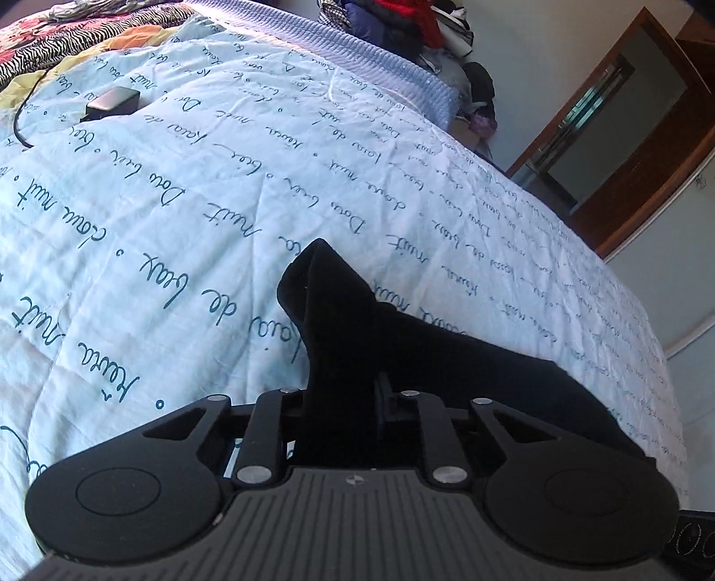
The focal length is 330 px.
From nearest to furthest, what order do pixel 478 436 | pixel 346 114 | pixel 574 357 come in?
pixel 478 436 < pixel 574 357 < pixel 346 114

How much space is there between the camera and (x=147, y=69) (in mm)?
312

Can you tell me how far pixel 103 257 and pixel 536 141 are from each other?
9.169 ft

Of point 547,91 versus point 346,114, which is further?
point 547,91

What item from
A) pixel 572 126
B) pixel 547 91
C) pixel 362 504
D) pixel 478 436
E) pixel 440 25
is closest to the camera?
pixel 362 504

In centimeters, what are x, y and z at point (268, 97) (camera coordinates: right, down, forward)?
(-10.5, -25.3, 35.2)

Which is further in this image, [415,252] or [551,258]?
[551,258]

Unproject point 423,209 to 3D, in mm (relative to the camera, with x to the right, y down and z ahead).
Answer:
(78, -100, 352)

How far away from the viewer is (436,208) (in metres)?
0.367

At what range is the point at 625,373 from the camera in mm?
397

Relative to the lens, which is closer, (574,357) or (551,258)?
(574,357)

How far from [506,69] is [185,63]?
235.5cm

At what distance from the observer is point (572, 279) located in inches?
18.16

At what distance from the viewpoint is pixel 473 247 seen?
0.358 metres

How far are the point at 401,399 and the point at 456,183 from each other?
1.365 ft

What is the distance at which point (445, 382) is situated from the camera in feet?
0.700

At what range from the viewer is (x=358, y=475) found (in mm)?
61

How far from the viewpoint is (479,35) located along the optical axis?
164.7cm

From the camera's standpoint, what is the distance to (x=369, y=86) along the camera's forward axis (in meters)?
0.536

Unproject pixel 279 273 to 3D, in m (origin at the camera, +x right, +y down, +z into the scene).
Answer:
(-0.048, -0.018, 0.214)

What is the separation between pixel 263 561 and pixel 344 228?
9.89 inches

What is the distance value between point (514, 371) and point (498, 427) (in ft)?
0.622

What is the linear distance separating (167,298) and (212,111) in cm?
23.3
